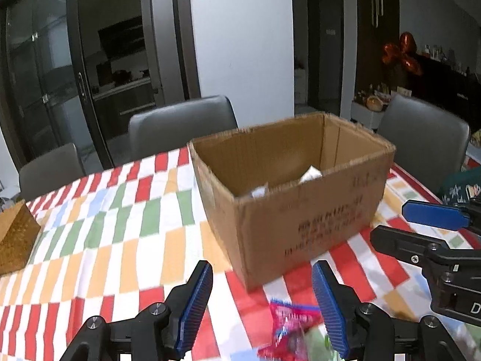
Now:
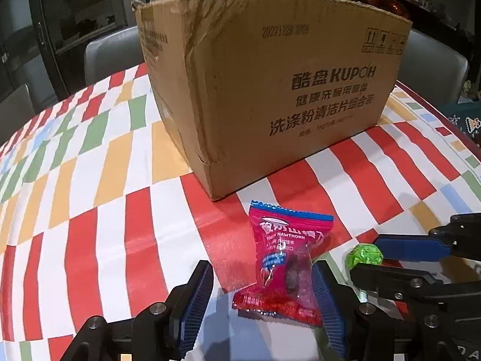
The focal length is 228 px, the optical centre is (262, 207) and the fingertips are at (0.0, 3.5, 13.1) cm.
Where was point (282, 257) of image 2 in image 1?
[287, 329]
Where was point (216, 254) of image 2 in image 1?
[248, 326]
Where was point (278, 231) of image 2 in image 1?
[285, 316]
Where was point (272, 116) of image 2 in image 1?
[285, 247]
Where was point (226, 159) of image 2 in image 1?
[257, 271]
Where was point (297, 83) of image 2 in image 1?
[301, 227]
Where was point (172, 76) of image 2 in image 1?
[226, 228]
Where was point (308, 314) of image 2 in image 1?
out of view
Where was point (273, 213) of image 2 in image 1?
[283, 305]
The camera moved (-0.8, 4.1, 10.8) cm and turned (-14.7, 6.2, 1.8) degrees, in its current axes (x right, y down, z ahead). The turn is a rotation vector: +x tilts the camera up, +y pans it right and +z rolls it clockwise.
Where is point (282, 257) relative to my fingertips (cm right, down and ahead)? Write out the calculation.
Match in image 1: (287, 329)
Lens distortion: too large to triangulate
Depth by eye ~ 12.6 cm
Right of the camera = (x - centre x) * depth / focal length = (282 - 262) * 12.6 / 228 = 1.1 cm
Down from the camera = (y - centre y) * depth / focal length = (257 - 207) * 12.6 / 228 = 2.8 cm
Offset = (right, down, depth) - fingertips = (1.1, 2.8, 12.6) - (0.0, 3.5, 13.1) = (1.1, -0.7, -0.5) cm
If I closed now, would that point be between the fingertips? yes
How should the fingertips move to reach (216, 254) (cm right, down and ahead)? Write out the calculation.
Match in image 1: (248, 326)
Lens distortion: noticeable, but triangulation still works here
Without the rotation = (248, 326) rotated by (14.7, -6.2, -1.8) degrees = (228, 261)
Shift in x = 228 - 216 = 12 px
Pixels from centre = 228 - 262 = -34 px
Depth = (focal length * move right - pixels from centre * move ahead) / shift = (228 * (-0.8) - (-34) * 10.8) / 12 = (-182.4 - (-367.2)) / 12 = 184.8 / 12 = 15.4 cm
Right of the camera = (x - centre x) * depth / focal length = (216 - 262) * 15.4 / 228 = -3.1 cm
Down from the camera = (y - centre y) * depth / focal length = (254 - 207) * 15.4 / 228 = 3.2 cm
Offset = (right, down, depth) - fingertips = (-3.1, 3.2, 15.4) - (0.0, 3.5, 13.1) = (-3.1, -0.3, 2.3) cm
If I closed now, would that point be between the fingertips? no
